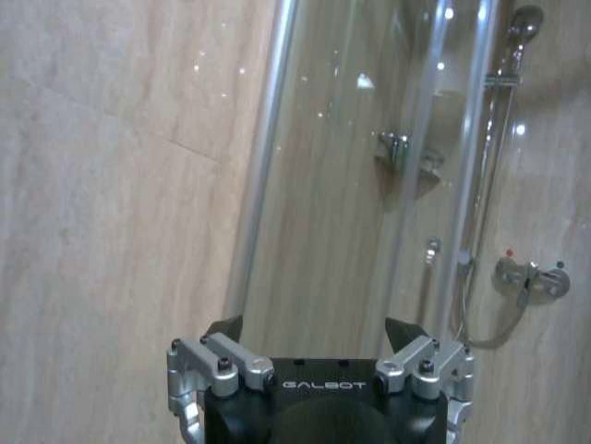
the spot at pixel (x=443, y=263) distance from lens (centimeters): 49.2
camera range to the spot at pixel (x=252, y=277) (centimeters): 71.3
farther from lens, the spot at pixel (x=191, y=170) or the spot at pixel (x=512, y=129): spot at pixel (x=512, y=129)
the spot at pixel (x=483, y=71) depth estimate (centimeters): 47.6
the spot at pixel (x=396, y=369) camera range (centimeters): 12.3
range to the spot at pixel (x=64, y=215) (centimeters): 45.9
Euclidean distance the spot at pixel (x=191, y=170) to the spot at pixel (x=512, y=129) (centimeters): 113.1
